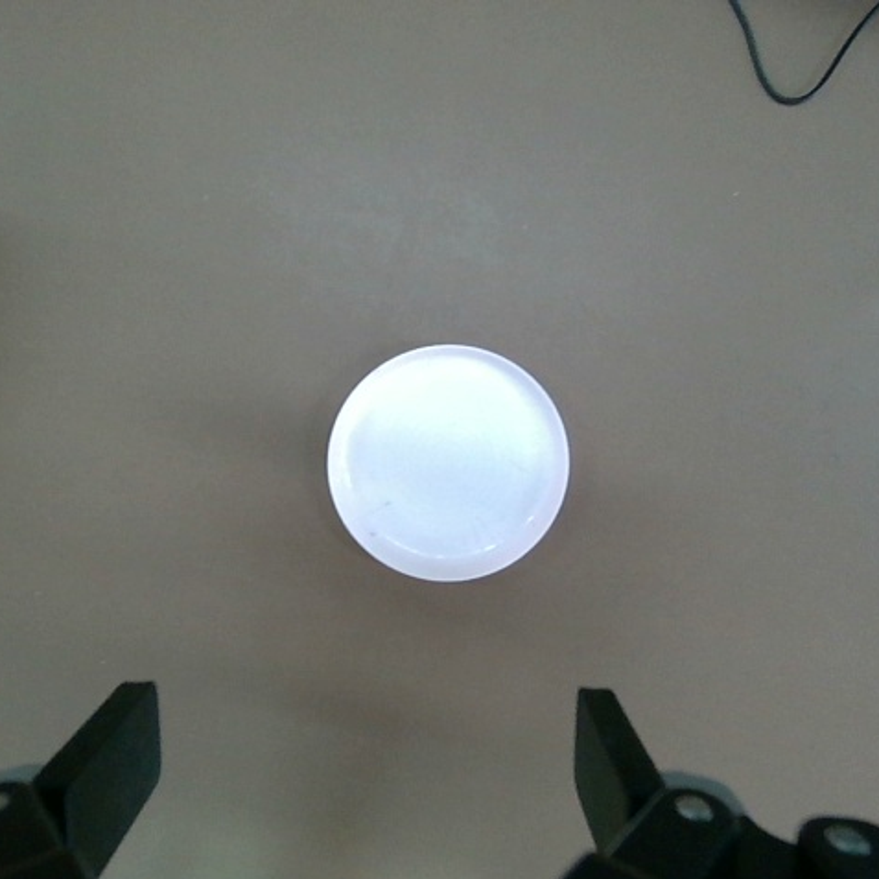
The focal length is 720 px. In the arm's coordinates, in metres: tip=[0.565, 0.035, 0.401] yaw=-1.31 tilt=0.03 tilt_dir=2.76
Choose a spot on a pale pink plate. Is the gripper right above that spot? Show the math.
Pale pink plate: pixel (448, 461)
Spot straight below the gripper: (412, 448)
Gap right in the picture ≈ 0.028 m
Gap up in the picture ≈ -0.010 m
Picture right, in the arm's axes = (cos(yaw), sin(yaw)) = (cos(-1.31), sin(-1.31)) = (0.258, -0.966)
Picture up, in the arm's axes = (-sin(yaw), cos(yaw)) = (0.966, 0.258)
Move = gap right * picture right + gap up * picture up = 0.028 * (0.258, -0.966) + (-0.010) * (0.966, 0.258) = (-0.002, -0.030) m
New position = tip + move = (0.565, 0.035) + (-0.002, -0.030) = (0.563, 0.005) m
Distance to move = sqrt((-0.002)^2 + (-0.030)^2) = 0.030 m
Lined up (within 0.02 m)? 0.030 >= 0.02, so no
